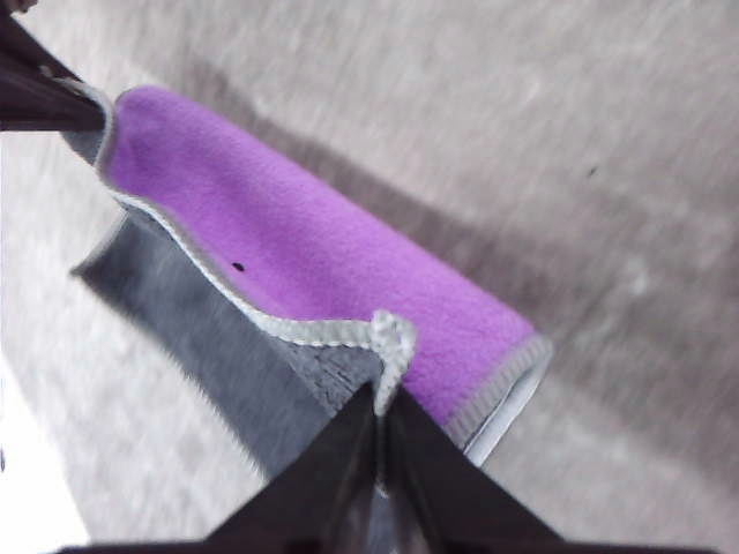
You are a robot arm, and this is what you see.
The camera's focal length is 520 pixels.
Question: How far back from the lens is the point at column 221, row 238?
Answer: About 20.7 cm from the camera.

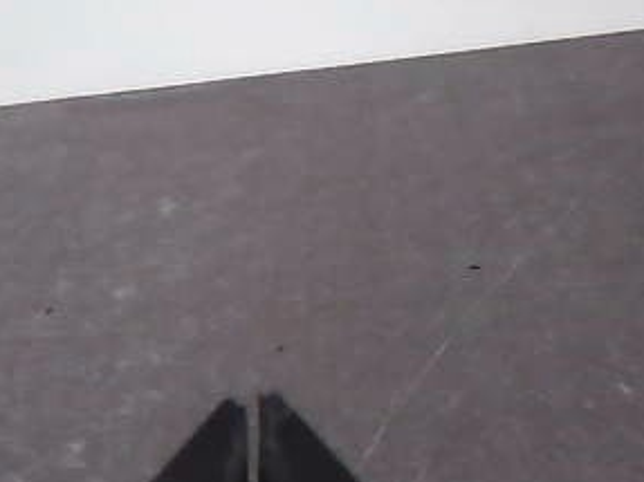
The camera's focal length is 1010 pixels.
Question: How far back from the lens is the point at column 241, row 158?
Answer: About 66.3 cm from the camera.

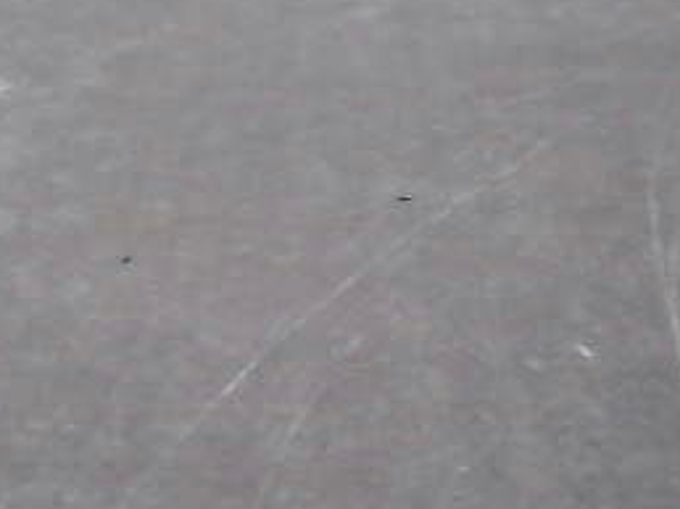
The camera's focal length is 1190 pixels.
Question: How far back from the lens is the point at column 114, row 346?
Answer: About 36.0 cm from the camera.

